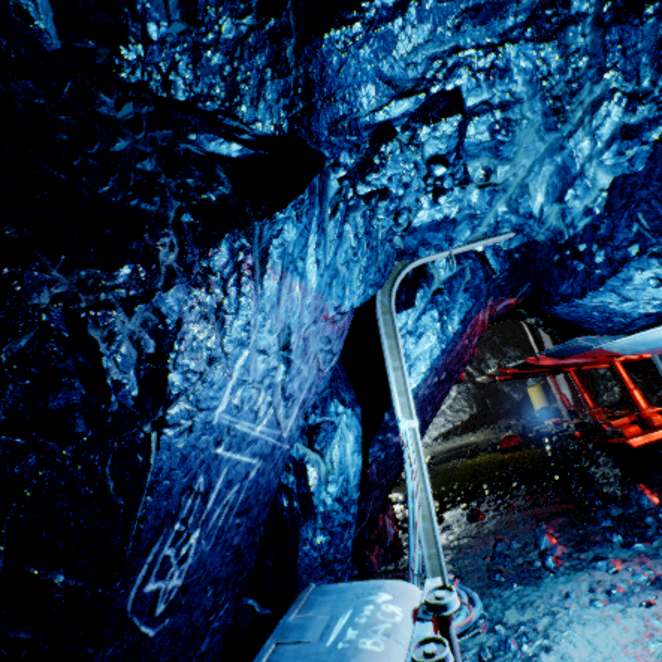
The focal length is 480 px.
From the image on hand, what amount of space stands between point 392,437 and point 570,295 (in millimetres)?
2640

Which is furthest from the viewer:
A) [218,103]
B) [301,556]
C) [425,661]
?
[301,556]

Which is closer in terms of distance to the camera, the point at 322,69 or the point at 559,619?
the point at 322,69

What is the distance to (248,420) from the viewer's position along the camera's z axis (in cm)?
369

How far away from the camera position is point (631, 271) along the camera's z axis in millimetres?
4065

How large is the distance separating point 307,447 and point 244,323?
189cm

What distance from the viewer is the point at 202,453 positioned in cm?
326

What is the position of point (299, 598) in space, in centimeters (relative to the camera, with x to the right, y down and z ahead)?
(-25, 230, 436)

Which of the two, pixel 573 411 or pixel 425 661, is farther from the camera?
pixel 573 411

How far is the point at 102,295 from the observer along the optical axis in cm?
232

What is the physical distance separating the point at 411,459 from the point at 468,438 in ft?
49.5

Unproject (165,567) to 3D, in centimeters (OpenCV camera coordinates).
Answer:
(-103, 148, 327)

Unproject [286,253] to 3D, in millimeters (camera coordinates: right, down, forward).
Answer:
(-300, -552, 3361)

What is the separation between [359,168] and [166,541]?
2917mm

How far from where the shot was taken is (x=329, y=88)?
306cm

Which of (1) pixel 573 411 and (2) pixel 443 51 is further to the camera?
(1) pixel 573 411

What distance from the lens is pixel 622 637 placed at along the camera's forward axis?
3684mm

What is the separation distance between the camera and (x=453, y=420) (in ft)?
67.1

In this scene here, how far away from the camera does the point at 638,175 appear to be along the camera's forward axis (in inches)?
143

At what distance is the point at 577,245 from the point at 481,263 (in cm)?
114

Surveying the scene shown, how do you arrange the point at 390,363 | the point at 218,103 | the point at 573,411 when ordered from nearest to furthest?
the point at 218,103 → the point at 390,363 → the point at 573,411

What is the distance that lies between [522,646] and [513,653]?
0.10 metres

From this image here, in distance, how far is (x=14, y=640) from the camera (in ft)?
8.79
